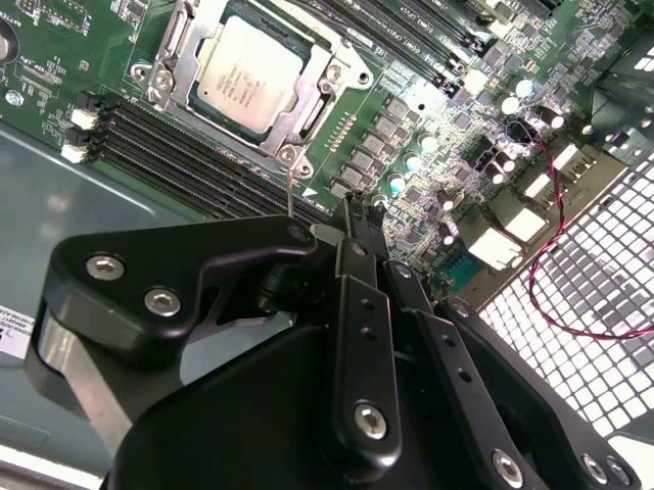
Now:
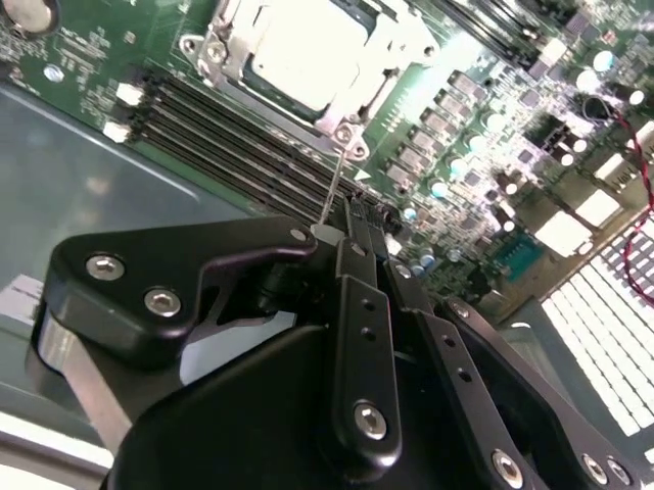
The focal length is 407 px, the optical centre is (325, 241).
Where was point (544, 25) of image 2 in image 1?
[465, 55]
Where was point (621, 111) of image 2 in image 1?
[543, 135]
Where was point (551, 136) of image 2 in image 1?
[481, 156]
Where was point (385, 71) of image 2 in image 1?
[323, 96]
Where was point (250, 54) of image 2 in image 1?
[195, 82]
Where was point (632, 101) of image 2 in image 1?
[553, 125]
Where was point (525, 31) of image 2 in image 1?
[451, 60]
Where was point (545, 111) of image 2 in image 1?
[477, 133]
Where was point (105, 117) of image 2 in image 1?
[64, 139]
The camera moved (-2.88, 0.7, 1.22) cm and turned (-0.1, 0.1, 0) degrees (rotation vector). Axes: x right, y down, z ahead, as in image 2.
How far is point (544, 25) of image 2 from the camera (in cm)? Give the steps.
Match in image 1: (465, 55)
Lens distortion: small
With the camera's turn undone = (465, 55) rotated by (0.1, -0.1, 0) degrees = (464, 54)
Disparity in x = 464 - 544 = -80 px
Pixels from centre = 464 - 325 = 139 px
Depth = (focal length * move right - pixels from centre * move ahead) / disparity = (407 * (-2.88) - 139 * 1.22) / (-80) = (-1172.16 - 169.58) / (-80) = -1341.74 / (-80) = 16.8 cm
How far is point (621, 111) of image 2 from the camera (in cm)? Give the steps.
Match in image 1: (543, 135)
Lens distortion: small
With the camera's turn undone = (543, 135) rotated by (0.1, -0.1, 0) degrees = (542, 134)
Disparity in x = 542 - 621 = -79 px
Pixels from centre = 542 - 325 = 217 px
Depth = (focal length * move right - pixels from centre * move ahead) / disparity = (407 * (-2.88) - 217 * 1.22) / (-79) = (-1172.16 - 264.74) / (-79) = -1436.9 / (-79) = 18.2 cm
